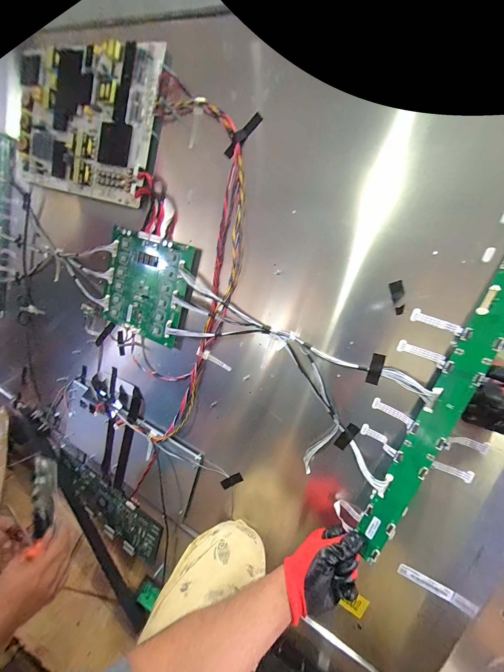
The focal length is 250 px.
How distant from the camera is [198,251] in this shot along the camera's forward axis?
51.2 cm

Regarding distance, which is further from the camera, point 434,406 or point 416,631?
point 416,631

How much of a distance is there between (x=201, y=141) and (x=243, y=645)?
0.794 m

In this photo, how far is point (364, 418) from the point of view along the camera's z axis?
81.9 centimetres

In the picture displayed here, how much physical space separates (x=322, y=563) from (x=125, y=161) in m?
0.834

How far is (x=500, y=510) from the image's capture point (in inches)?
14.05

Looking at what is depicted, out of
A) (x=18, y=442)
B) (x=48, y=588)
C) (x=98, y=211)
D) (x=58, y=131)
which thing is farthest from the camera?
(x=98, y=211)

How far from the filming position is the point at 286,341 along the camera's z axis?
17.65 inches

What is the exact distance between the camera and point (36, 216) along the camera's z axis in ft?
2.394

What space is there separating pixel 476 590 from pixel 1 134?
151.7 cm

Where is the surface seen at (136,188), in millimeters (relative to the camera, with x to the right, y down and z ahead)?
(-249, -318, 538)

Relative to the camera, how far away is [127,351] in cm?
58.7

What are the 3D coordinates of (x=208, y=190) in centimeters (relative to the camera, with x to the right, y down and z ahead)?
(-8.8, -29.0, 49.7)

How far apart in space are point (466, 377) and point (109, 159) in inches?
30.87

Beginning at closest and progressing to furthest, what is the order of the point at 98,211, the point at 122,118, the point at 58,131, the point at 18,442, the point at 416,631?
the point at 416,631
the point at 122,118
the point at 58,131
the point at 18,442
the point at 98,211

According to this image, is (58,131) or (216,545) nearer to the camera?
(216,545)

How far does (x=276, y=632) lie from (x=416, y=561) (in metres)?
0.405

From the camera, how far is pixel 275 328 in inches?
17.92

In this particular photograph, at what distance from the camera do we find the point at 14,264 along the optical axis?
75.0cm

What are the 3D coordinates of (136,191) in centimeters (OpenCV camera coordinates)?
(-25.0, -31.3, 53.8)

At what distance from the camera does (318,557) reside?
0.371 metres

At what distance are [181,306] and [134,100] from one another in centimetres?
43.7

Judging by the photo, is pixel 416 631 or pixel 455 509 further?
pixel 455 509
